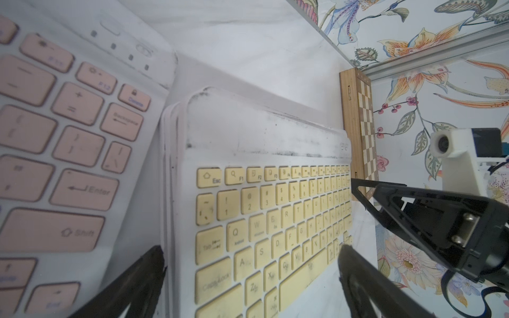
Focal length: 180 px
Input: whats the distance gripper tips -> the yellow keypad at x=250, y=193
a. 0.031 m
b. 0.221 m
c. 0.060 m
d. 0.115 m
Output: a. 0.031 m
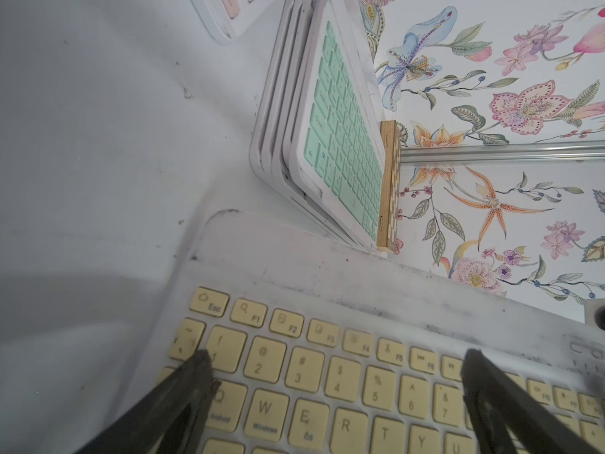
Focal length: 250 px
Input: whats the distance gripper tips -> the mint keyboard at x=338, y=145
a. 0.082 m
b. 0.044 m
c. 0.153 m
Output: c. 0.153 m
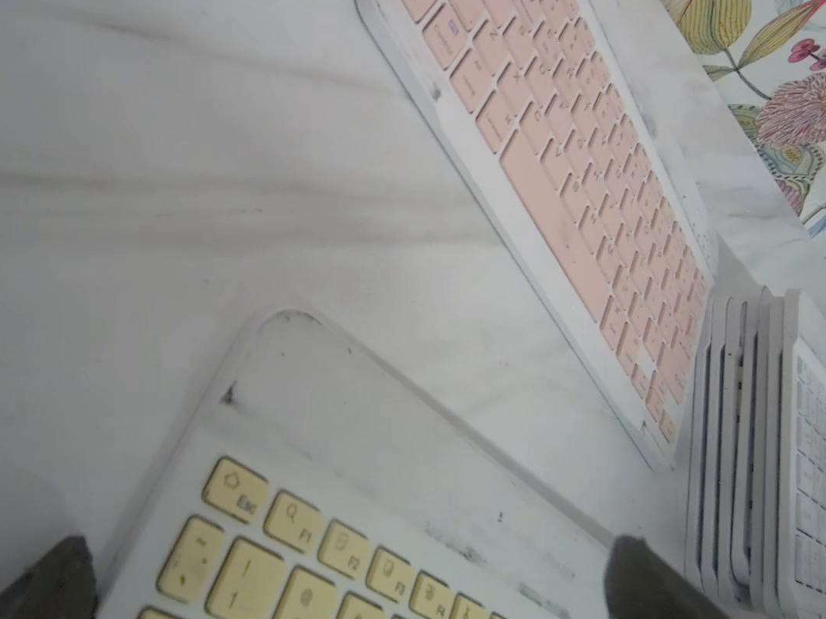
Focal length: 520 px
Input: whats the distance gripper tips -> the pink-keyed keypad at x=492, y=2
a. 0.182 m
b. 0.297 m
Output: a. 0.182 m
